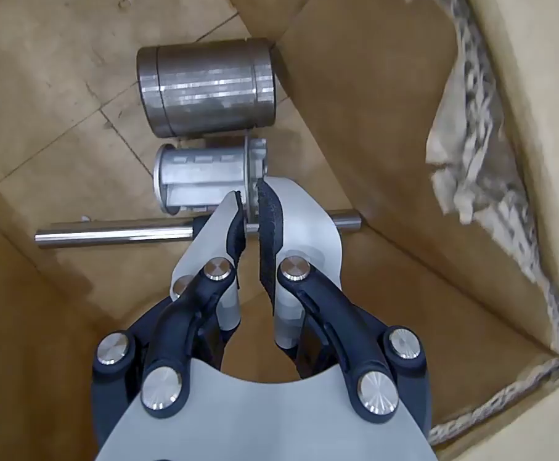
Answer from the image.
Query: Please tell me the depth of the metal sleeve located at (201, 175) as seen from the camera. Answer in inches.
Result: 6.4
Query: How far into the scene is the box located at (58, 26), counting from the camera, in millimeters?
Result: 157
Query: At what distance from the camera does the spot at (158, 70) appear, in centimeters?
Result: 13.9
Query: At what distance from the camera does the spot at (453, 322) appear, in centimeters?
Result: 13.2
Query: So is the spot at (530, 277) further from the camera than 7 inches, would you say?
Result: No.
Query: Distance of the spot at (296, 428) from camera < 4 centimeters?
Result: No.
